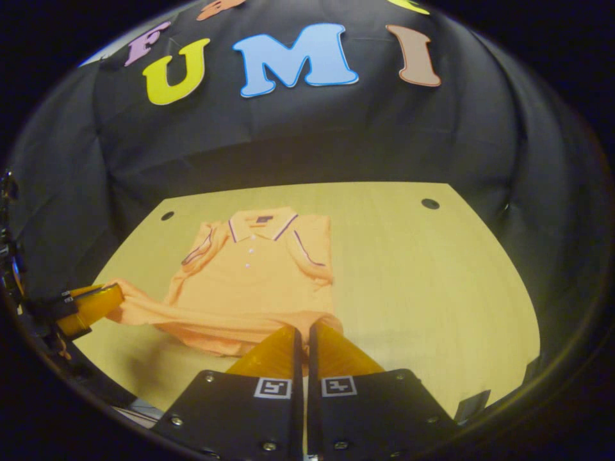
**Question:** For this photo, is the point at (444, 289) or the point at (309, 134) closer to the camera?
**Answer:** The point at (444, 289)

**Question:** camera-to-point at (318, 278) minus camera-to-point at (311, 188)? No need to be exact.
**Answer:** About -30 cm

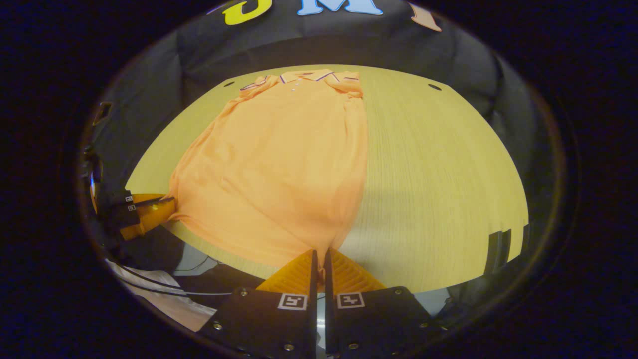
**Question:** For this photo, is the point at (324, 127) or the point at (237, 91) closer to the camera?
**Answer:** The point at (324, 127)

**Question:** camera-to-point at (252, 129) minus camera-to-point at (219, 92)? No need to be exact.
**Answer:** About -20 cm

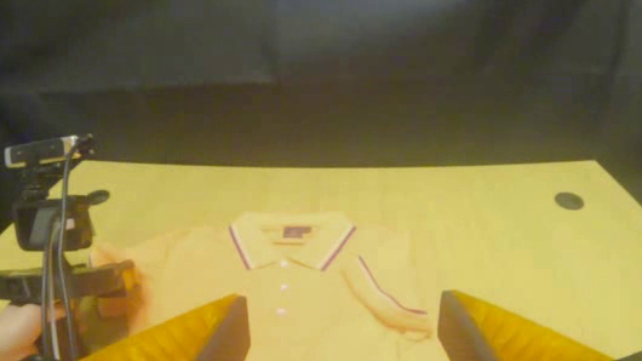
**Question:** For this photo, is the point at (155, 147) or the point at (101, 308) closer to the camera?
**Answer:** The point at (101, 308)

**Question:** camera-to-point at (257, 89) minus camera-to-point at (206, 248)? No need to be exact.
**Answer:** About 16 cm

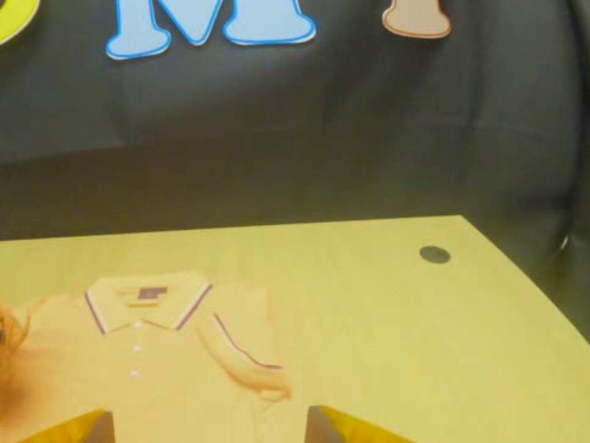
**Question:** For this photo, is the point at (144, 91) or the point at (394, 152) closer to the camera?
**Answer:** The point at (144, 91)

